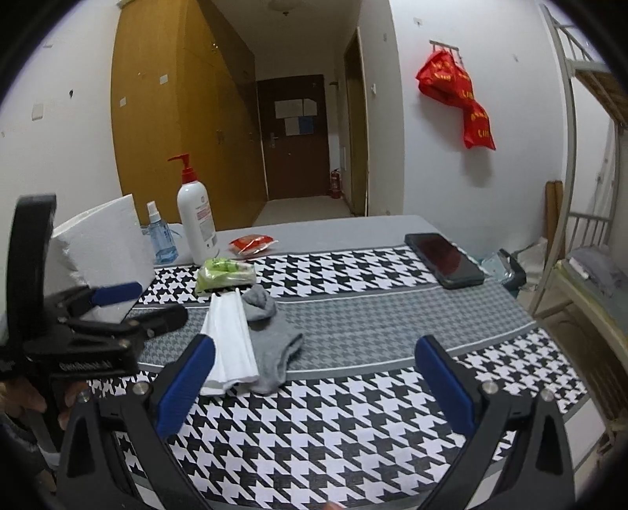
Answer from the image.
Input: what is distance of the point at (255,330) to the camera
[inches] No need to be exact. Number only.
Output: 10
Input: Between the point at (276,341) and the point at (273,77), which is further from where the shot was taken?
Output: point at (273,77)
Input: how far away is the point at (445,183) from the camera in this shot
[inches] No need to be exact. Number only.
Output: 48
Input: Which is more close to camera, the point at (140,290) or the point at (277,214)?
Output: point at (140,290)
